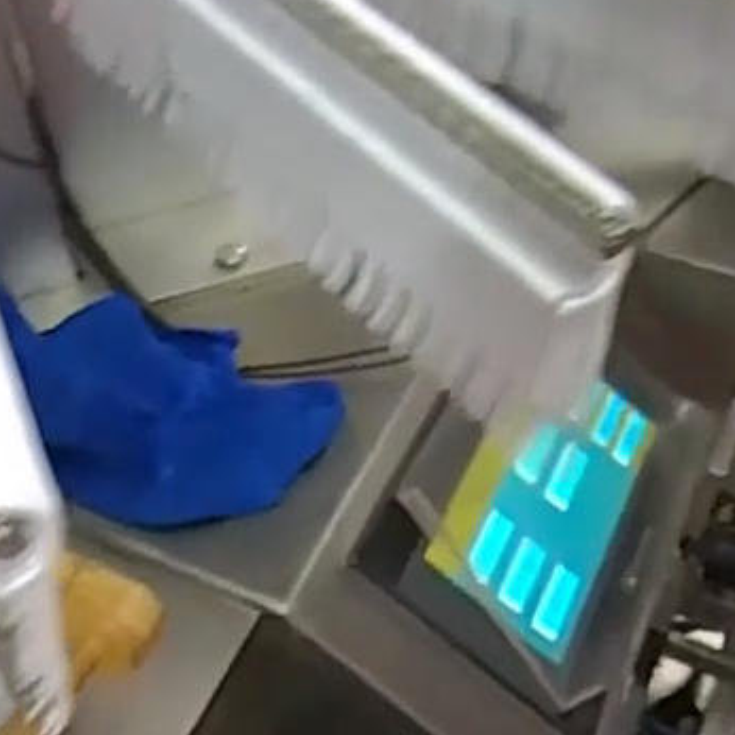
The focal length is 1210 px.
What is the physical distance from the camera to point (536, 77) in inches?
13.09

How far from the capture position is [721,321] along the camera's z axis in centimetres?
65.3

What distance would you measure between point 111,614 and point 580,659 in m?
0.28

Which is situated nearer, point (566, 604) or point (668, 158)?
point (668, 158)

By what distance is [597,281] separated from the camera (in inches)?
8.58

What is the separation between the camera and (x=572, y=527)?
59.6 centimetres

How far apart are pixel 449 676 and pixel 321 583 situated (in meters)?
0.07

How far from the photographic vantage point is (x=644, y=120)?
12.56 inches

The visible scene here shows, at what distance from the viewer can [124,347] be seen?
0.54 m

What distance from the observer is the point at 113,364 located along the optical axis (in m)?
0.54

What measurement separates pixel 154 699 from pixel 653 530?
0.894 ft

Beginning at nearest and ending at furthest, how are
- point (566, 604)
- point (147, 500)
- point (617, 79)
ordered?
1. point (617, 79)
2. point (147, 500)
3. point (566, 604)

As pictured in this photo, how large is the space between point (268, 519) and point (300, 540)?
0.02 m

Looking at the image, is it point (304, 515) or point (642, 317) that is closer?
point (304, 515)

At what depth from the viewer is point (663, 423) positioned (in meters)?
0.64

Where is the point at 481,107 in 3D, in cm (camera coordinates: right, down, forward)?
(2.1, -4.8, 22.1)

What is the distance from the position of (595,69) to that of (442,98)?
11.0 cm

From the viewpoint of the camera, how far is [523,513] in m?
0.59

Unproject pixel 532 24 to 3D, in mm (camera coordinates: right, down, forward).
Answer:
(45, -93, 326)

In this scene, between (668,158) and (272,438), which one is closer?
(668,158)

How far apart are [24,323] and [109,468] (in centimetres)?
8.9

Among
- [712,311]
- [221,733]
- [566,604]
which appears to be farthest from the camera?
[221,733]

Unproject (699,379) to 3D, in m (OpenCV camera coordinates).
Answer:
(0.188, 0.007, 0.685)
